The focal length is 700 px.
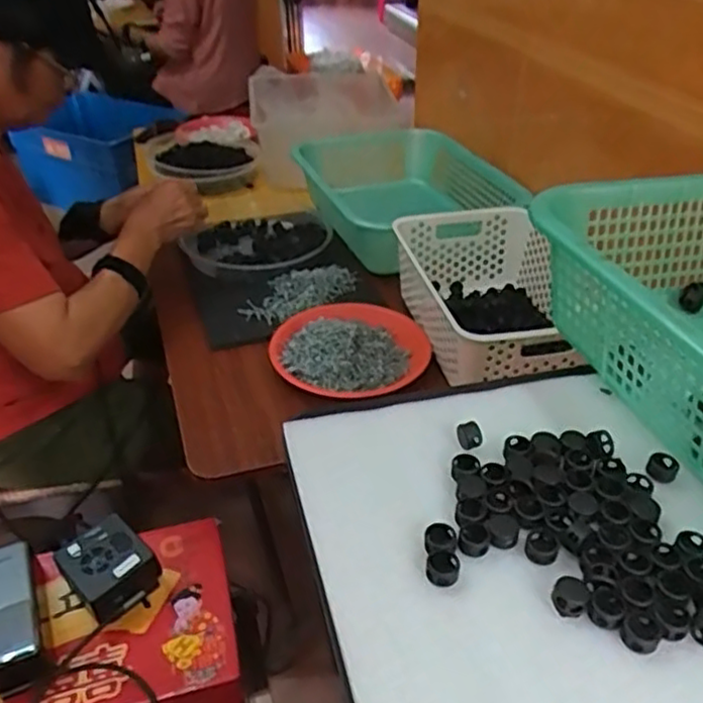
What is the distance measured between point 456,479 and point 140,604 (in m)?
0.438

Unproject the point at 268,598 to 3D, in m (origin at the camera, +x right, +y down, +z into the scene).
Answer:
(-0.151, 0.447, 1.265)

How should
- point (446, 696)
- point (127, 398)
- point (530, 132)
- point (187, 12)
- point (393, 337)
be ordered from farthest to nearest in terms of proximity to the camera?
point (187, 12), point (530, 132), point (127, 398), point (393, 337), point (446, 696)

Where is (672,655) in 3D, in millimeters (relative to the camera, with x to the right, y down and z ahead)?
(148, 141, 324)

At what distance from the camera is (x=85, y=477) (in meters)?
1.026

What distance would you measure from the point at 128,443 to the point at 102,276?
0.276 m

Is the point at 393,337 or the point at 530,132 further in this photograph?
the point at 530,132

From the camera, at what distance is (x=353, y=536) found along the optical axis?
0.383m

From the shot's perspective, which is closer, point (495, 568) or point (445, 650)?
point (445, 650)

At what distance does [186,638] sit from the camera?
2.191ft

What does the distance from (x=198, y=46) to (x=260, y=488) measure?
6.024 ft

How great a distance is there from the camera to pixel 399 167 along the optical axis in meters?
1.373

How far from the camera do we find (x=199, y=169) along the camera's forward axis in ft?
4.898

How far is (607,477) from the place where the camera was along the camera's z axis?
0.409 meters

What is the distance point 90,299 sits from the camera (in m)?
0.830

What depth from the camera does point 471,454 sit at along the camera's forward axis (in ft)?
1.397

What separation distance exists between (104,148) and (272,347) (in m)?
1.745

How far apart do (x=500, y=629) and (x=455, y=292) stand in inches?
28.29

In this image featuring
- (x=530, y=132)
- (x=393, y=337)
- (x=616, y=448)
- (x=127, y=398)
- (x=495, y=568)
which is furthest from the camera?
(x=530, y=132)

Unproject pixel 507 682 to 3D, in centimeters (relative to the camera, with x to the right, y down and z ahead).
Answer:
(7.1, 15.0, 31.6)

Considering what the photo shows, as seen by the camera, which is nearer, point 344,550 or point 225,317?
point 344,550

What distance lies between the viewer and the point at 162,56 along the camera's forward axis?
8.109ft

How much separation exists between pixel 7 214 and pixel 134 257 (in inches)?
6.53
